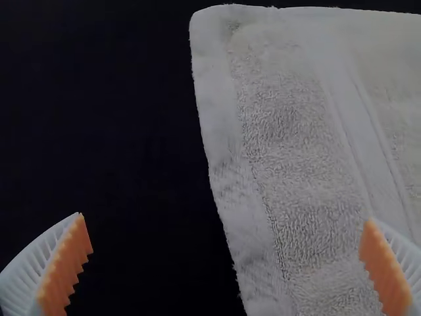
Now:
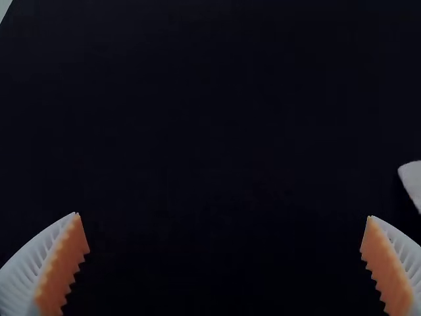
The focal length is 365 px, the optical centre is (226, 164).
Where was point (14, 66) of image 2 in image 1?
out of view
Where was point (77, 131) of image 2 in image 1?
out of view
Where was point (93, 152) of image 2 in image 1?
out of view
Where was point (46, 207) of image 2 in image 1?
out of view
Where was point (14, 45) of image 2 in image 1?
out of view
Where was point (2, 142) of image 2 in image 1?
out of view
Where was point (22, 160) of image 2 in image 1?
out of view
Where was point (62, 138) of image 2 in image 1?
out of view
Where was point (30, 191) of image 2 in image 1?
out of view
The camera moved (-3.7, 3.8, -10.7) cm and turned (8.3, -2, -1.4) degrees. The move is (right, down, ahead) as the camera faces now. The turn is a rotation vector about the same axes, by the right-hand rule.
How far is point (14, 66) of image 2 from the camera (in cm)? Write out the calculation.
Match in image 1: out of view, so can't triangulate
Estimated depth ≈ 29.8 cm
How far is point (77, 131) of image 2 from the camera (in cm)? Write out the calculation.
Match in image 1: out of view, so can't triangulate
Estimated depth ≈ 26.7 cm
